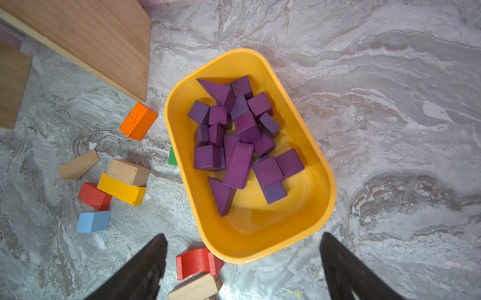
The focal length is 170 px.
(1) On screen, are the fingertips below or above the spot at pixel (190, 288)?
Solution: above
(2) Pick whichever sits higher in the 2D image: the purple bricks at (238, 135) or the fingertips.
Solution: the purple bricks at (238, 135)
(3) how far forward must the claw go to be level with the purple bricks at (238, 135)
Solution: about 15.9 centimetres
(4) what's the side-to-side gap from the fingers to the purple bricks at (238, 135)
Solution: left by 0.5 centimetres
